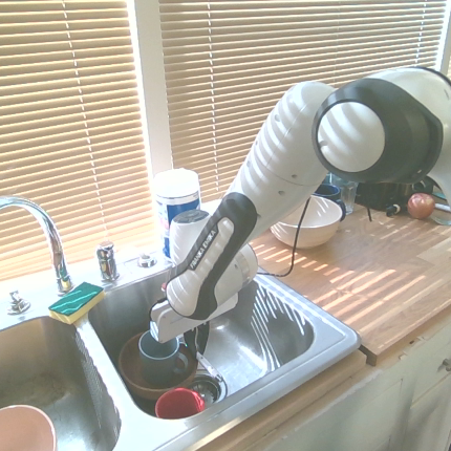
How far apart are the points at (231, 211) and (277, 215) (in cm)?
6.5
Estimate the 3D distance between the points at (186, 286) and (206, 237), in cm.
9.7
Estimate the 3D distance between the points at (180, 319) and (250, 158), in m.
0.40
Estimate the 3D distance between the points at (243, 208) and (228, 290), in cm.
18.3
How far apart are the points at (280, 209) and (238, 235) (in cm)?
6.8
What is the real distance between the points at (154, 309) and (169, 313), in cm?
2.9
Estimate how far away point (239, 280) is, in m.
0.70
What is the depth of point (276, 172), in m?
0.55
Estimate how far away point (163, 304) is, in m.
0.81
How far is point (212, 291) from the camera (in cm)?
63.7
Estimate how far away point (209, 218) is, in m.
0.76
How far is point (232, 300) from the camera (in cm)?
89.6
